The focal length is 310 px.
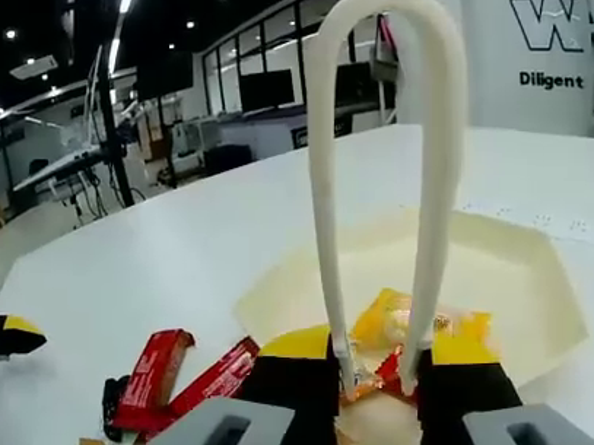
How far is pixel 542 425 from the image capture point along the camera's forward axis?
3.9 cm

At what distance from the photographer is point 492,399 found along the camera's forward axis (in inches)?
2.24

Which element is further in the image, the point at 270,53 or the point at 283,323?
the point at 270,53

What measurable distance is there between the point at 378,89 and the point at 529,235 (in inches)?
99.13

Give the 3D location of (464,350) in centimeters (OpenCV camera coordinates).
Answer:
(5.1, 4.3, 8.3)

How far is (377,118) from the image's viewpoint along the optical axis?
8.016 ft

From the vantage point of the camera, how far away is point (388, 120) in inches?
97.57

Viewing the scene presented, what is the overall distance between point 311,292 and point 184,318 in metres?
0.108

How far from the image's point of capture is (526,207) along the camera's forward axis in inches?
11.11

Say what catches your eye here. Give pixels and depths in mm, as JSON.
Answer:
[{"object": "cream tray", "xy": [539, 280], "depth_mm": 155}, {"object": "small orange-red snack packet", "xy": [374, 380], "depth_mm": 129}, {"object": "yellow packet", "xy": [393, 312], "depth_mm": 161}]

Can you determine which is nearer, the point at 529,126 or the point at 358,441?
the point at 358,441

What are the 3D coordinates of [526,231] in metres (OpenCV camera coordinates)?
(0.170, 0.011, 0.186)

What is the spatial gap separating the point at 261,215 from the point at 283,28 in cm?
454.5

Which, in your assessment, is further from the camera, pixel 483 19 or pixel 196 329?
pixel 483 19

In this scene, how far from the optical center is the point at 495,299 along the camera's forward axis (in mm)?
168

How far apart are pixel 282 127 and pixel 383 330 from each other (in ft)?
7.014

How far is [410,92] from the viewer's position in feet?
7.388

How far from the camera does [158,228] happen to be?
1.424 ft
